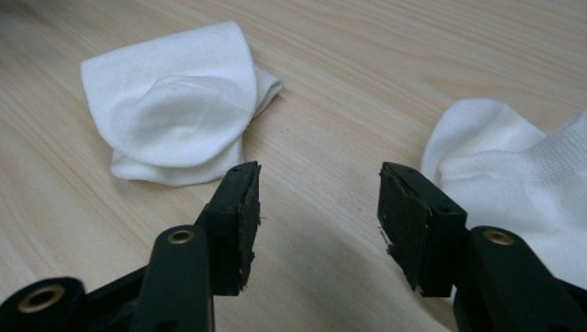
Q: Which is nearest the camera out of the folded sock @ <176, 104> and the spot at <323, 91>? Format: JSON
A: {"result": "folded sock @ <176, 104>"}
Q: hey which is further back, the spot at <25, 90> or the spot at <144, 260>
Format: JSON
A: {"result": "spot at <25, 90>"}
Q: Say the depth of the spot at <197, 195>. (Unit: meters) Format: JSON
A: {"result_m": 0.139}
Q: Please report the distance between the lens and the spot at <429, 197>. (Unit: meters) Format: JSON
A: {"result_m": 0.073}
Q: What's the depth to the spot at <112, 231>? (Unit: meters) Format: JSON
A: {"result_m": 0.131}
Q: Say the depth of the spot at <366, 74>. (Unit: meters) Format: JSON
A: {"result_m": 0.178}
Q: How far is it from the spot at <144, 260> over to the folded sock @ <176, 104>? (Unit: meters) Format: JSON
A: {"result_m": 0.068}
